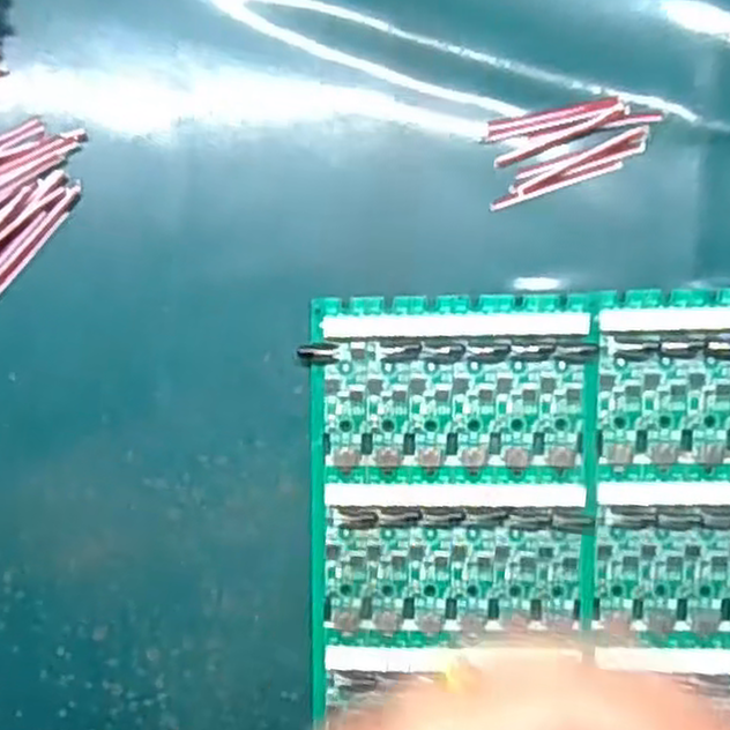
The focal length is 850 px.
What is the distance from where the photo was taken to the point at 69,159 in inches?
12.99

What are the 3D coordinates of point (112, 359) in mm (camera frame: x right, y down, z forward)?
(-100, 0, 328)

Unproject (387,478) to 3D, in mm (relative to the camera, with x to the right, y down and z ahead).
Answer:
(7, 45, 322)

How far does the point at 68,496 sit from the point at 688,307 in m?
0.24

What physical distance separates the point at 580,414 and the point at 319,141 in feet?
0.46

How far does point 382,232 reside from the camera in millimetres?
327

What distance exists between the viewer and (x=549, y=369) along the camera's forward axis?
0.32 meters

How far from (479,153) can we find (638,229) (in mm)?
64

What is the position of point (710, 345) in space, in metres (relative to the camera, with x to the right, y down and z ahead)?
(0.124, -0.004, 0.324)

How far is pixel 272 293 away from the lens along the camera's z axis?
0.33 m

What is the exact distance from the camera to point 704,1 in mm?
330

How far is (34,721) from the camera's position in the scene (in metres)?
0.32

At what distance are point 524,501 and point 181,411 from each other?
0.14 metres

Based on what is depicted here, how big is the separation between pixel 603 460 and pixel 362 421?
0.09m

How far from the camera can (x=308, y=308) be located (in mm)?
326

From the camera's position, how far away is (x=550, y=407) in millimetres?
324

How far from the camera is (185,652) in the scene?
12.64 inches

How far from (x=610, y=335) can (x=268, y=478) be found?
137 mm
